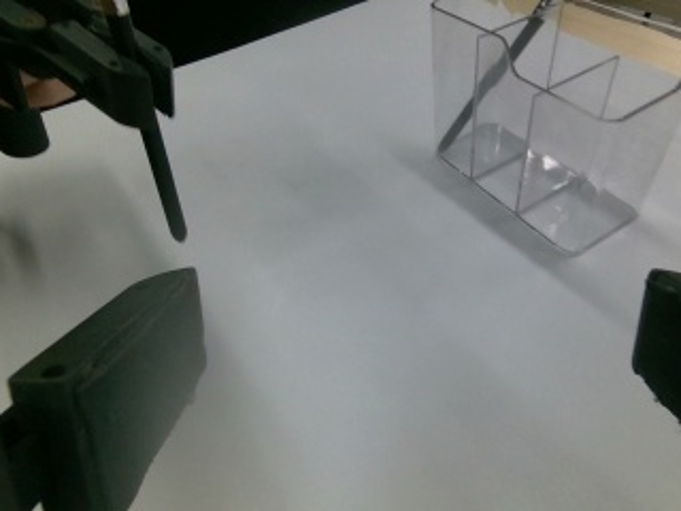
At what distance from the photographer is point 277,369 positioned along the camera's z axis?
23.0cm

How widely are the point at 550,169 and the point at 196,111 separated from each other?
315 mm

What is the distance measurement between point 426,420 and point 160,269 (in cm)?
18.5

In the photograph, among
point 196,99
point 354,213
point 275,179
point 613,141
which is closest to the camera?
point 613,141

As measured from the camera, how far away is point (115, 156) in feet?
1.274

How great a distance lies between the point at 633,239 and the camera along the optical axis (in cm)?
24.4

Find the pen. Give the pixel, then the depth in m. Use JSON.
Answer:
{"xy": [162, 182], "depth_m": 0.202}

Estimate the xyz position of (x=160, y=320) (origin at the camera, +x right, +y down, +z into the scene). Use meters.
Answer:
(-0.028, 0.010, 0.076)

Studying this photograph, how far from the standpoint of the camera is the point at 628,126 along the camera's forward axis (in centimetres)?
18.6

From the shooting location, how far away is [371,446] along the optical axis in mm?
197

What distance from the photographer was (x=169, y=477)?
20.4cm

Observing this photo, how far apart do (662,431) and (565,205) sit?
110 mm

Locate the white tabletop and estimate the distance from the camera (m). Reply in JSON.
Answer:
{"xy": [373, 320], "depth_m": 0.240}

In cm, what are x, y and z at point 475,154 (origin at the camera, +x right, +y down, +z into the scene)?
(8.3, -6.2, 27.6)

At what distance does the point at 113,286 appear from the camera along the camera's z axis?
28.9cm

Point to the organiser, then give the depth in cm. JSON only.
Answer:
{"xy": [565, 128], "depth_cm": 20.2}

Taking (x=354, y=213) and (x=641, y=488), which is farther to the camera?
(x=354, y=213)

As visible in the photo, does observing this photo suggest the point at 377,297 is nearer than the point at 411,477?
No

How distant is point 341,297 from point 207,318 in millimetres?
75

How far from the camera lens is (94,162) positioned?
387 millimetres
